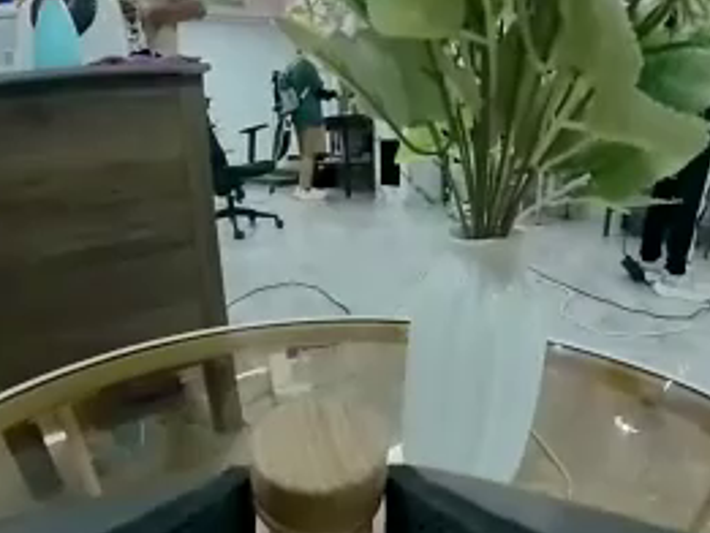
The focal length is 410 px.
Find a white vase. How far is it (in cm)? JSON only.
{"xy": [471, 357], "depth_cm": 15.2}
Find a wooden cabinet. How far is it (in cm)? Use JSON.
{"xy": [74, 240], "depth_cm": 59.7}
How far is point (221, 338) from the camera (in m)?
0.355
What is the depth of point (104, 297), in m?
0.645
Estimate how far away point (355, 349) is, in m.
0.353
